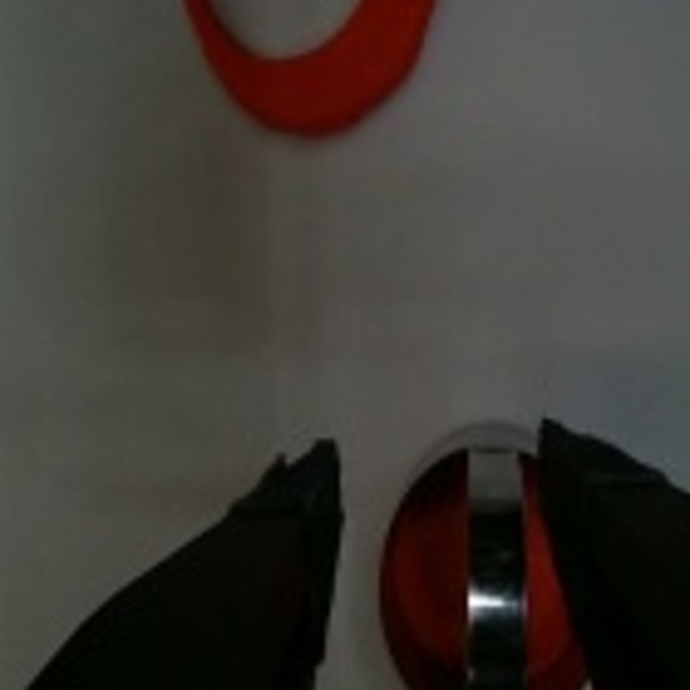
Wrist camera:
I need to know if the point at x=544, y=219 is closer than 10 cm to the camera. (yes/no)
No

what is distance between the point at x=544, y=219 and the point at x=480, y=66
Approximately 3.4 cm

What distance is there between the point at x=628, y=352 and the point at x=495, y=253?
Approximately 4.0 cm

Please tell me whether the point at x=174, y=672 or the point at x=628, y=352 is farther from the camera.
The point at x=628, y=352

